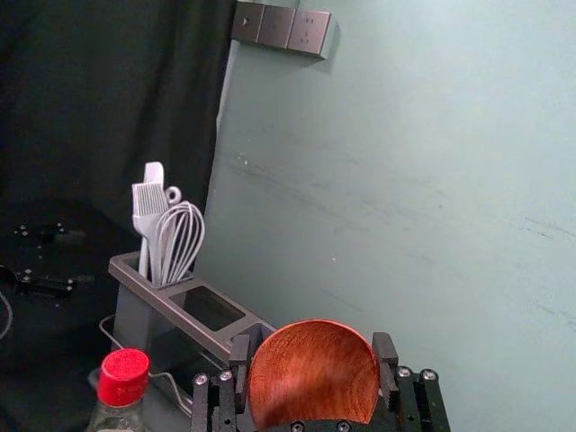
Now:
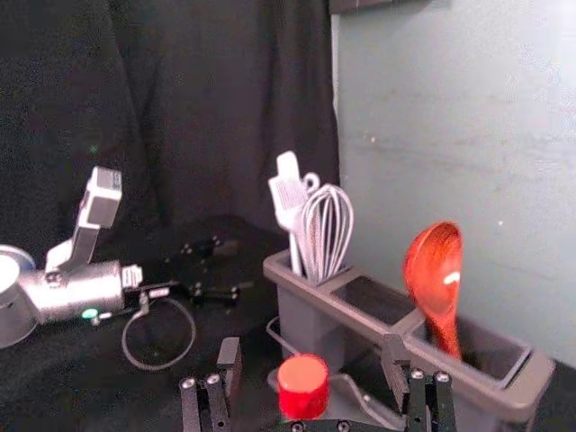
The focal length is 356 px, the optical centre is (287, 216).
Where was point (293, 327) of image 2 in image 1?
[127, 326]
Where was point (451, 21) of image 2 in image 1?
[327, 84]
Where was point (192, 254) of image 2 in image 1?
[27, 237]
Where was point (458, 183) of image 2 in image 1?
[308, 218]
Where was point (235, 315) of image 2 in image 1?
[65, 308]
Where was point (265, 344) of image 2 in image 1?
[94, 342]
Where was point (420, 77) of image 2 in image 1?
[296, 121]
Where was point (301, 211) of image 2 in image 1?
[158, 219]
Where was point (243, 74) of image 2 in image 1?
[131, 63]
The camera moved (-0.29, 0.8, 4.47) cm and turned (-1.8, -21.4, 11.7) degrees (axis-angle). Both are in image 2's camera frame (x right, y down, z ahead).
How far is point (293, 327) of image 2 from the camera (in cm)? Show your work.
Same point in image 1: (127, 326)
Lens distortion: small
Without the rotation = (127, 326) rotated by (1.8, 21.4, -11.7) degrees = (291, 321)
Disparity in y = 321 - 327 = -6 px, too small to triangulate
Estimated depth: about 35.4 cm
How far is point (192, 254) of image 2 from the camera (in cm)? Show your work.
Same point in image 1: (27, 237)
Lens distortion: small
Without the rotation = (27, 237) rotated by (1.8, 21.4, -11.7) degrees = (200, 255)
Disparity in x = 200 - 192 = 8 px, too small to triangulate
Estimated depth: about 46.6 cm
